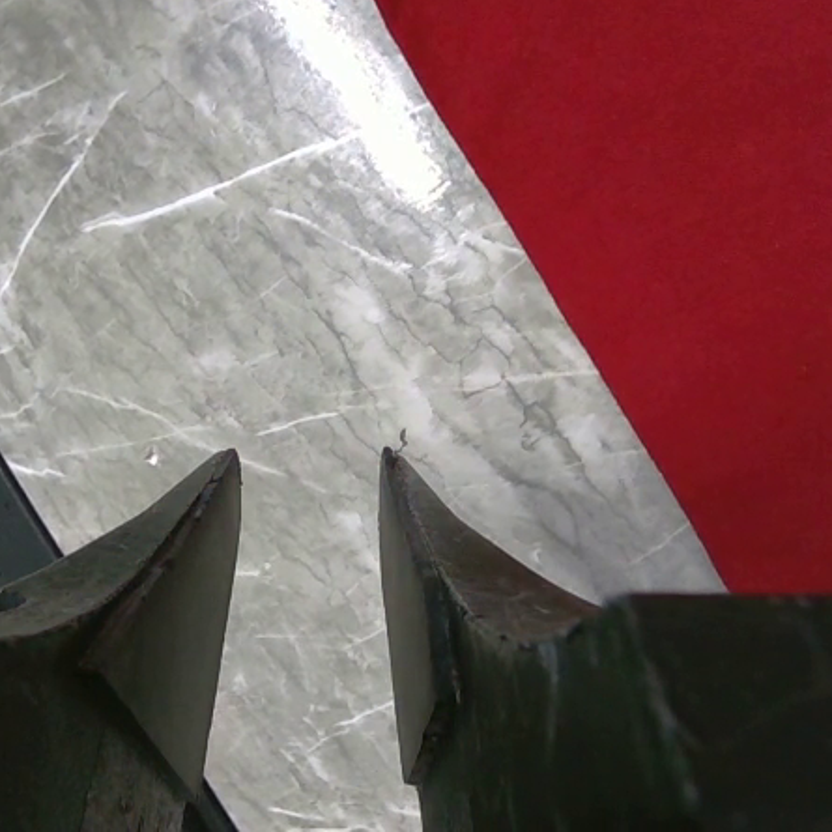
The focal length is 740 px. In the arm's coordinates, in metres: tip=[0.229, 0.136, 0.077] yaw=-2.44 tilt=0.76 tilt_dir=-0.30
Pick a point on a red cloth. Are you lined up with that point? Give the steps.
Red cloth: at (681, 111)
Spot straight below the gripper: (426, 389)
Error right in the picture ≈ 0.058 m
Error up in the picture ≈ 0.072 m
Picture right, in the arm's axes = (cos(yaw), sin(yaw)) = (cos(-2.44), sin(-2.44)) = (-0.764, -0.645)
Picture up, in the arm's axes = (-sin(yaw), cos(yaw)) = (0.645, -0.764)
Move = error right × picture right + error up × picture up = 0.058 × (-0.764, -0.645) + 0.072 × (0.645, -0.764) = (0.002, -0.092) m
Target = tip + move = (0.229, 0.136) + (0.002, -0.092) = (0.231, 0.044) m
Distance to move = √(0.002² + (-0.092)²) = 0.092 m
Lined up (within 0.02 m)? 0.092 ≥ 0.02, so no
